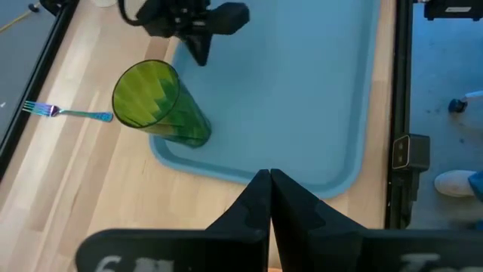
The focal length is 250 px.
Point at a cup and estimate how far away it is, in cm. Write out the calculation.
Position in the image: (155, 106)
Edges: (154, 134), (175, 71)
Apparent span = sqrt((175 - 154)^2 + (134 - 71)^2) = 66 px
Actual span: about 8.1 cm
Distance from the camera = focal length * actual span / apparent span = 250 * 8.1 / 66 = 30.7 cm
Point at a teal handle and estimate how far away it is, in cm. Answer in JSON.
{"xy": [103, 116], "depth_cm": 49.0}
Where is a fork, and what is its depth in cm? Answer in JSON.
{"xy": [41, 109], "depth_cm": 52.3}
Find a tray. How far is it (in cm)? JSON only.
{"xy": [279, 89], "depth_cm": 43.8}
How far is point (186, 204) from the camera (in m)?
0.410
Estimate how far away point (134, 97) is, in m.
0.313
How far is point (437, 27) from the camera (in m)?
1.309
